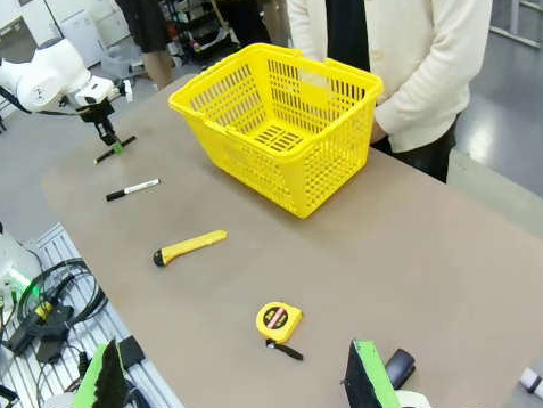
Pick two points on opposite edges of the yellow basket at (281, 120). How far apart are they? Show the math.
Actual size ≈ 27.4 cm
Edge pixels: (238, 178), (311, 61)
Apparent size = √((311 - 238)² + (178 - 61)²) = 138 px
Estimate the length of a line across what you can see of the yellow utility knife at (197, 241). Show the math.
Actual size ≈ 14.1 cm
Edge pixels: (154, 261), (222, 230)
Apparent size = √((222 - 154)² + (261 - 230)²) = 75 px
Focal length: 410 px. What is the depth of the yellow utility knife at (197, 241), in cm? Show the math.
Depth = focal length × actual size / apparent size = 410 × 14.1 / 75 = 77.1 cm
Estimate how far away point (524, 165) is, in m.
1.745
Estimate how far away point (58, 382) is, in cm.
81.9
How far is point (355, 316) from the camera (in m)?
0.592
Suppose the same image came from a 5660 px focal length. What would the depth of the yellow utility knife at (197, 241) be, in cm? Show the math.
Depth = focal length × actual size / apparent size = 5660 × 14.1 / 75 = 1064.1 cm
